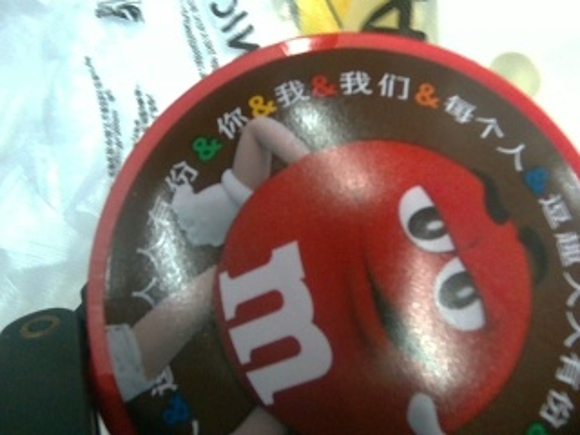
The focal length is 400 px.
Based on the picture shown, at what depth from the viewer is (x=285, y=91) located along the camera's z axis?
0.064 metres

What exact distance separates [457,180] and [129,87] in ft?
0.526

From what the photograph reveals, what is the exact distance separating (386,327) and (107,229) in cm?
4.6

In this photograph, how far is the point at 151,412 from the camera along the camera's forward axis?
2.32 inches

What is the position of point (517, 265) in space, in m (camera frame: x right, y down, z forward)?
(0.035, 0.007, 0.061)

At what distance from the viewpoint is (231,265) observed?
61mm

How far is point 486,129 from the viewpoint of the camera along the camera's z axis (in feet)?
0.208

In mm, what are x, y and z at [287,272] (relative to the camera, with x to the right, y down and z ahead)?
(0, 9, 61)

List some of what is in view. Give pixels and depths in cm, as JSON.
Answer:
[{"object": "round candy can", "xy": [359, 240], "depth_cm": 6.2}]

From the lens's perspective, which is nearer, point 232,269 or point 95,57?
point 232,269

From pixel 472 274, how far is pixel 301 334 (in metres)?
0.028

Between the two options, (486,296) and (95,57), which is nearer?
(486,296)

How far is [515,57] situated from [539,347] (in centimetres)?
7.8

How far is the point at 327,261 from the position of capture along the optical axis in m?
0.061

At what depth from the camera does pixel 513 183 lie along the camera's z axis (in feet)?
0.204

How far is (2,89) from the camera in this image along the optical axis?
0.136 metres

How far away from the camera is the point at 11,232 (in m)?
0.133
